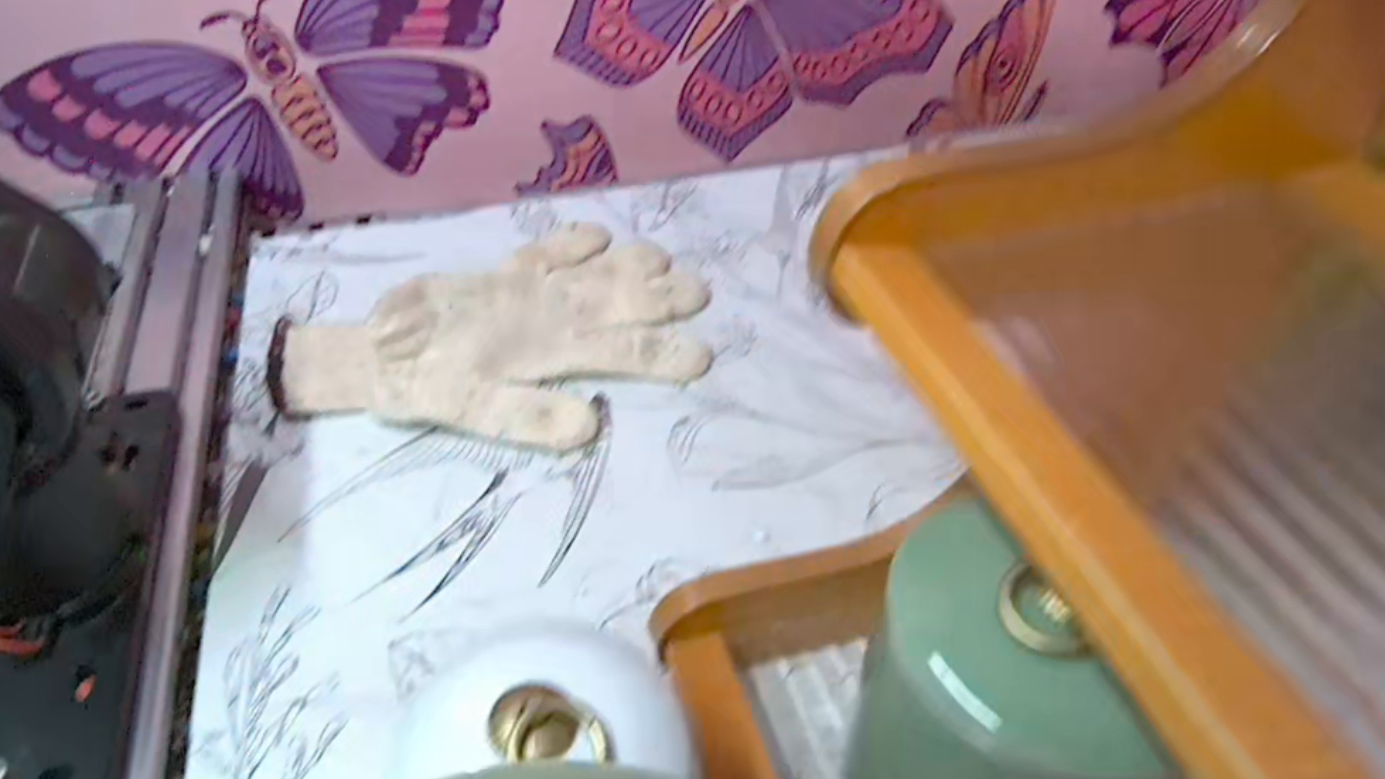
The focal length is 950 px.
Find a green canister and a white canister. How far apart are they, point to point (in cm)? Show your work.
Green canister: pixel (1009, 778), depth ≈ 21.2 cm
White canister: pixel (556, 694), depth ≈ 23.3 cm
Difference in the image plane ≈ 10.2 cm
Depth difference = 23.3 − 21.2 = 2.1 cm
Distance = √(difference in the image plane² + depth difference²) = √(10.2² + 2.1²) = 10.4 cm
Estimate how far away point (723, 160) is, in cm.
67.4
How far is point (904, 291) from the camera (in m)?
0.221
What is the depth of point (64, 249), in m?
0.312
